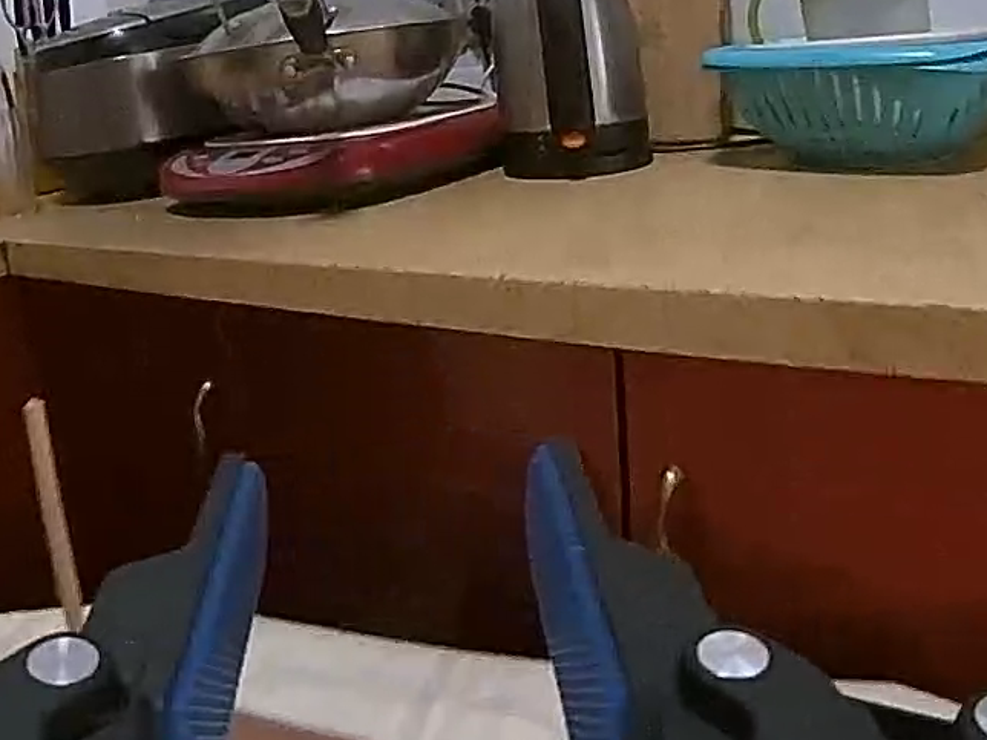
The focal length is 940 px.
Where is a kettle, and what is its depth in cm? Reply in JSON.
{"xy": [566, 32], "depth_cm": 80.9}
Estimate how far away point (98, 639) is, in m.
0.085
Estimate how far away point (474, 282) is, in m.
0.570
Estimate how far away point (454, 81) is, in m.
0.983
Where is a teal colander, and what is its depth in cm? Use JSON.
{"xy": [855, 103], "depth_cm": 67.5}
